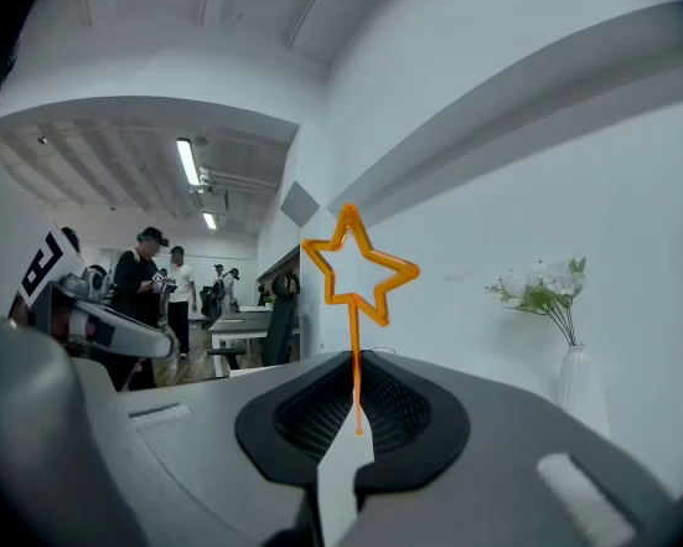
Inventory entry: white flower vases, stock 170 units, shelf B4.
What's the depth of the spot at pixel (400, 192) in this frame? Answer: around 72 cm
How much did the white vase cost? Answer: Can't tell from the photo
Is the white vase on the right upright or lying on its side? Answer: Upright
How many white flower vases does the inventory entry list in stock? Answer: The entry lists 170 units in stock.
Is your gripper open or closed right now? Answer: My gripper is closed on the stem of the orange star.
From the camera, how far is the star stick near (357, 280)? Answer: around 100 cm
